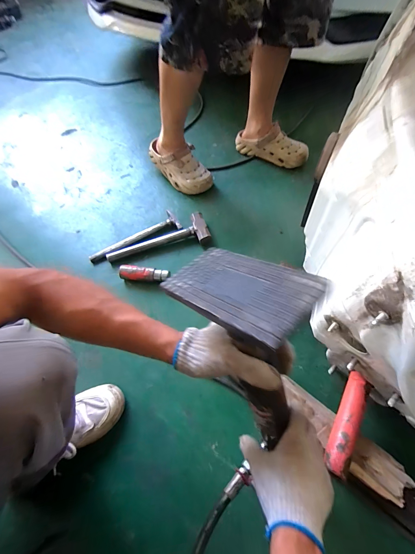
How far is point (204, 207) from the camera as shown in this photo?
3.048 feet

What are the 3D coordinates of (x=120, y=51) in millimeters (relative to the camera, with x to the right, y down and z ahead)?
(-569, -1469, 1723)

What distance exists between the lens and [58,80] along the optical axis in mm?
1665

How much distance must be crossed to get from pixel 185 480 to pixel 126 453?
13.3 cm

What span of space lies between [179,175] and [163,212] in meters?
0.146

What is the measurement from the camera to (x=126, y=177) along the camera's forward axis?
3.353 feet

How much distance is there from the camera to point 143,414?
589 millimetres

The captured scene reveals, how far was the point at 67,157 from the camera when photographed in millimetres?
1167

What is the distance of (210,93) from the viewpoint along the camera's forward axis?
1185mm

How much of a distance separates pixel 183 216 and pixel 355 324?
0.665m

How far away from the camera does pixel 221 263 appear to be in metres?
0.306

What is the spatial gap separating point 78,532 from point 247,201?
0.931m

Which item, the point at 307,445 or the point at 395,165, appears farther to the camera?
the point at 307,445

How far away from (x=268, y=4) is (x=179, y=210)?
0.573 meters

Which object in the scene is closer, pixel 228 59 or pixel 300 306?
pixel 300 306

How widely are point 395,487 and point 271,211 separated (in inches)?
28.52

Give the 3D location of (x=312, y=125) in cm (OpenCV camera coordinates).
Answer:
(44.8, -64.5, 112.3)

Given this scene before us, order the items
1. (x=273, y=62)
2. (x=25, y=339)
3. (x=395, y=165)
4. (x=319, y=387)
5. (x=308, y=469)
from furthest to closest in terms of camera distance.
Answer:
(x=273, y=62), (x=319, y=387), (x=308, y=469), (x=395, y=165), (x=25, y=339)

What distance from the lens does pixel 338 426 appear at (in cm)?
48.2

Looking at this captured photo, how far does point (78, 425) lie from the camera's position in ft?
1.757

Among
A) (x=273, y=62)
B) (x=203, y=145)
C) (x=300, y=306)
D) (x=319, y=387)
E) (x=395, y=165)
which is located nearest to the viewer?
(x=300, y=306)

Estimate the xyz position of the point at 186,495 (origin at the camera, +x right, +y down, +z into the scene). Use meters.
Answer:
(-0.042, 0.424, 0.512)

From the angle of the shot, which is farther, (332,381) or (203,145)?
(203,145)
